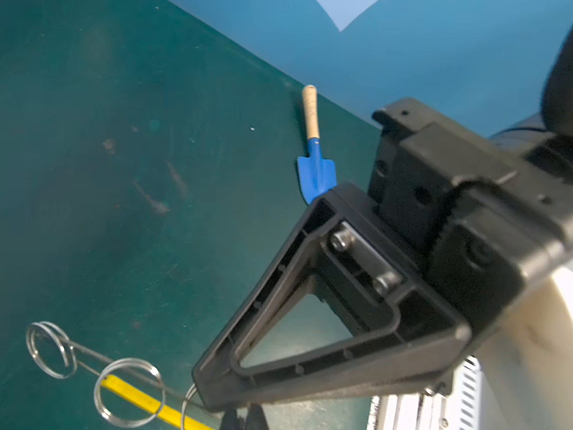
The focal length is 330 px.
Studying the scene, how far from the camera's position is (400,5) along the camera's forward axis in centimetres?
52.3

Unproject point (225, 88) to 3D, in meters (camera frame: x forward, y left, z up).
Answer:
(0.529, 0.101, 0.183)

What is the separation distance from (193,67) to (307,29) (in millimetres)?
199

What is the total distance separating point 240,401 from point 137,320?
0.280m

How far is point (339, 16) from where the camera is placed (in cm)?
55.0

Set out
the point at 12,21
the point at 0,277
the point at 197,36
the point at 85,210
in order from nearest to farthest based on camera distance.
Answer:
the point at 0,277 < the point at 85,210 < the point at 12,21 < the point at 197,36

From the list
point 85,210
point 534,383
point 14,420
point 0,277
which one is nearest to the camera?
point 534,383

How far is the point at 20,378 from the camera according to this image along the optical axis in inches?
10.73

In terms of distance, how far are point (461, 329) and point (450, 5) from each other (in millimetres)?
529

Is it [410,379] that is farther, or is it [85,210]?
[85,210]

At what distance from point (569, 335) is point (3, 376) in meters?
0.390

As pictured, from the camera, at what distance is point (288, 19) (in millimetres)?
570

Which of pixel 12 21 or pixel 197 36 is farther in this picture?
pixel 197 36

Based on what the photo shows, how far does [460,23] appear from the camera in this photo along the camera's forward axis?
52.2 centimetres

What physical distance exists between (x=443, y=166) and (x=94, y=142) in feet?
1.376

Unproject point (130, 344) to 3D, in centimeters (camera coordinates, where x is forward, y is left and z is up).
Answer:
(32.3, 16.4, -12.6)

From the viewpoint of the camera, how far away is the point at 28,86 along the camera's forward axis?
395 mm

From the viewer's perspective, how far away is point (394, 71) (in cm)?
59.2

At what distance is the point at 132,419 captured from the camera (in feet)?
0.977

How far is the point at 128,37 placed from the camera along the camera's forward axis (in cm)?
49.4

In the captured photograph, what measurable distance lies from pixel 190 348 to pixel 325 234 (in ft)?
0.920

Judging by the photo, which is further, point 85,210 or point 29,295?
point 85,210

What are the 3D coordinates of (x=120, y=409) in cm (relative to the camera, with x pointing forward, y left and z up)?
(29.6, 16.2, -17.6)
